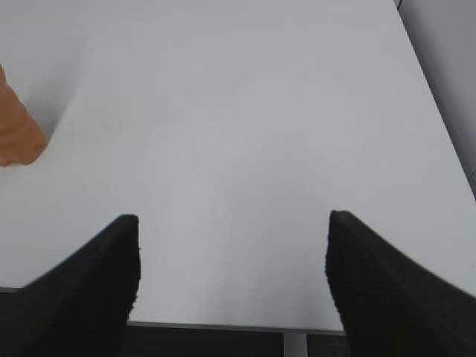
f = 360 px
Does the bottle near (22, 137) appear somewhere other than left of the photo's centre?
no
Which side of the white leg near (294, 341) do I put my fingers on to slide it closer to the gripper, left or right, in the camera view?
right
From the camera's view, if a tape measure were pulled out from the gripper to reach the bottle near (22, 137), which way would it extend, right or left?
left
In a Cartesian frame with y pointing up over the image, would subtracting the y of the bottle near (22, 137) from the y of the white leg near (294, 341) give a positive or negative number?
negative
